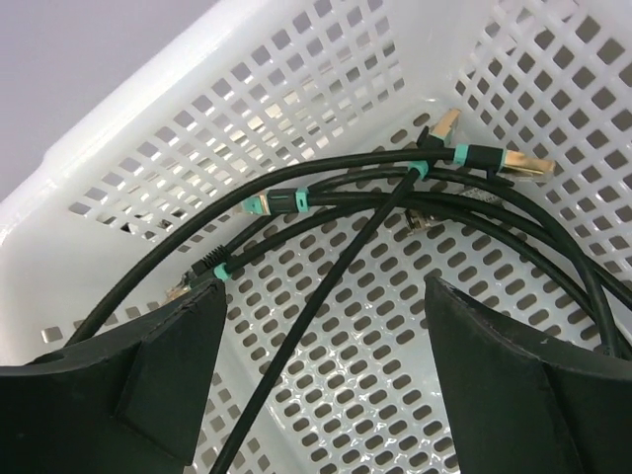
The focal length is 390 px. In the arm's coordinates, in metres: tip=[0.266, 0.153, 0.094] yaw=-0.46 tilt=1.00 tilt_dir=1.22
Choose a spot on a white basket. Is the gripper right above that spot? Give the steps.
White basket: pixel (271, 84)
Where the gripper would land: (349, 286)
Offset right in the picture ≈ -0.024 m
Offset up in the picture ≈ 0.090 m
Picture right, in the arm's axes = (cos(yaw), sin(yaw)) = (cos(-0.46), sin(-0.46)) = (0.896, -0.444)
Picture up, in the arm's axes = (-sin(yaw), cos(yaw)) = (0.444, 0.896)
Move = offset right · picture right + offset up · picture up = -0.024 · (0.896, -0.444) + 0.090 · (0.444, 0.896) = (0.018, 0.091) m
New position = tip + move = (0.266, 0.153) + (0.018, 0.091) = (0.284, 0.244) m
Distance to move = √(0.018² + 0.091²) = 0.093 m
Lined up (within 0.02 m)? 0.093 ≥ 0.02, so no
